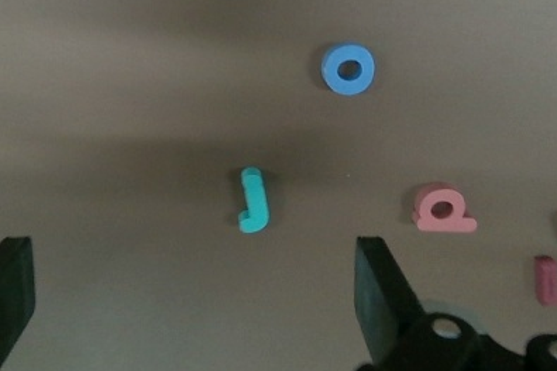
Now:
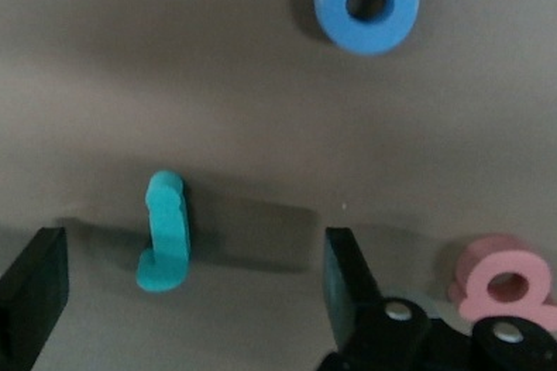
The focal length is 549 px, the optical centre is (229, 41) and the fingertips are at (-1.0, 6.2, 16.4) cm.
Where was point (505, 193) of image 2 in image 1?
[434, 159]
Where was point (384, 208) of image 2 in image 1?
[370, 174]
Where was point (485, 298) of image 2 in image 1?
[431, 217]
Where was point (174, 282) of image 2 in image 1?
[259, 226]
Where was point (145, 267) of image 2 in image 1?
[243, 220]
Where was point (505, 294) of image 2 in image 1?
[441, 214]
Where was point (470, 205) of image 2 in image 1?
[417, 168]
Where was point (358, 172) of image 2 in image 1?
[354, 156]
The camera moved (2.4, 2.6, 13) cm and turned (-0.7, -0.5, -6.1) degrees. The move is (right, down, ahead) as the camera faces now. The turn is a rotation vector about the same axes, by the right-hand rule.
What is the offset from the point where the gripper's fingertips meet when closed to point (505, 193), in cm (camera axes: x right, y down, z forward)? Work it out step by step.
In image 1: (434, 159)
Lens distortion: small
With the camera's turn undone = (434, 159) rotated by (0.7, 0.5, 6.1) degrees = (426, 174)
Shift in x = 426 - 505 = -79 px
Pixels from centre = 426 - 229 = 197 px
Depth = (focal length · move right - pixels from centre · move ahead) / shift = (549 · 2.4 - 197 · 13) / (-79) = (1317.6 - 2561) / (-79) = -1243.4 / (-79) = 15.7 cm
Right of the camera = (x - centre x) · depth / focal length = (505 - 229) · 15.7 / 549 = 7.9 cm
Down from the camera = (y - centre y) · depth / focal length = (193 - 41) · 15.7 / 549 = 4.3 cm
From the fingertips = (right, down, depth) - fingertips = (7.9, 4.3, 15.7) - (-1.0, 6.2, 16.4) = (8.9, -1.9, -0.7) cm
If I closed now, would that point be between the fingertips? no
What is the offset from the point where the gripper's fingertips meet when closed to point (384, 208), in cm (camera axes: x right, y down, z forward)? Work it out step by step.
In image 1: (370, 174)
Lens distortion: small
With the camera's turn undone = (370, 174) rotated by (0.7, 0.5, 6.1) degrees = (360, 182)
Shift in y = 182 - 208 = -26 px
Pixels from centre = 182 - 41 = 141 px
Depth = (focal length · move down - pixels from centre · move ahead) / shift = (549 · 2.6 - 141 · 13) / (-26) = (1427.4 - 1833) / (-26) = -405.6 / (-26) = 15.6 cm
Right of the camera = (x - centre x) · depth / focal length = (384 - 229) · 15.6 / 549 = 4.4 cm
Down from the camera = (y - centre y) · depth / focal length = (208 - 41) · 15.6 / 549 = 4.7 cm
From the fingertips = (right, down, depth) - fingertips = (4.4, 4.7, 15.6) - (-1.0, 6.2, 16.4) = (5.4, -1.5, -0.8) cm
If I closed now, would that point be between the fingertips? no
